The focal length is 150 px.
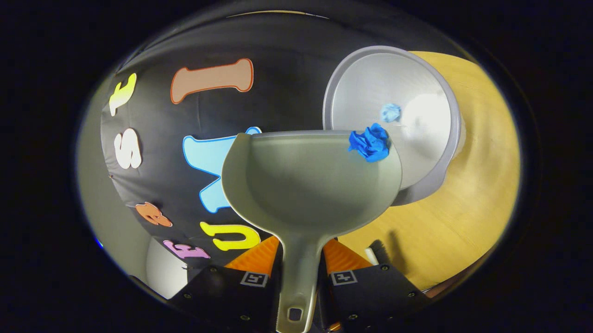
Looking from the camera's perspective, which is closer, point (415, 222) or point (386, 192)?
point (386, 192)

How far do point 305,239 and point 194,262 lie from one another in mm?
1153

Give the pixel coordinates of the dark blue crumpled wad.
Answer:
(369, 143)

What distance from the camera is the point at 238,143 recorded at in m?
0.18

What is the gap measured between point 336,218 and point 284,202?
0.195 feet

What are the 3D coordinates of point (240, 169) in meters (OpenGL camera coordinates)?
(-0.071, 0.002, -0.174)

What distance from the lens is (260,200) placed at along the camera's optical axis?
0.16 m

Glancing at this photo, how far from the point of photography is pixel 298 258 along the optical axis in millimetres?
95

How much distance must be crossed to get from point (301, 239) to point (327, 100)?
297mm

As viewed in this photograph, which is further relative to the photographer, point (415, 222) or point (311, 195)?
point (415, 222)

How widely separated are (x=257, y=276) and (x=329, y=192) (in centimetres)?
12.1

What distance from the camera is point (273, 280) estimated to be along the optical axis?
0.07 m

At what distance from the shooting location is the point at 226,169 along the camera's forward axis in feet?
0.53

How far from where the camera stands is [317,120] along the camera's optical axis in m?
0.54

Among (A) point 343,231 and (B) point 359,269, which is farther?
(A) point 343,231

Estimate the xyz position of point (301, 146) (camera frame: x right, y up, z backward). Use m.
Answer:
(0.004, 0.033, -0.179)

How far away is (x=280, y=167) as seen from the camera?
0.584 feet

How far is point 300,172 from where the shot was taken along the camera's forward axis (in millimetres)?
173

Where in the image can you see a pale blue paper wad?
[390, 112]

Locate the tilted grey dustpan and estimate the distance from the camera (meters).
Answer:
(305, 185), 0.167 meters
